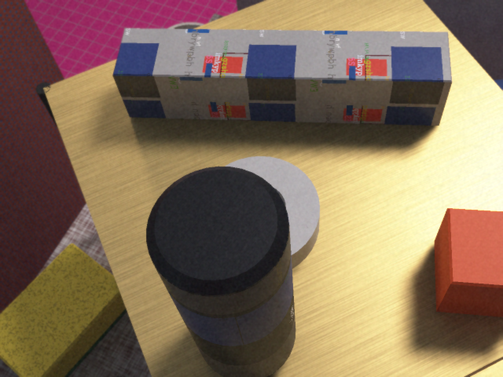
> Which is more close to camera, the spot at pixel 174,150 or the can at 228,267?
The can at 228,267 sits closer.
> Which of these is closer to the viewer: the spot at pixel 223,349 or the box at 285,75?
The spot at pixel 223,349 is closer to the camera.
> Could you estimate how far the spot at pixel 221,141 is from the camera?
The camera is 41.1 cm from the spot at pixel 221,141.
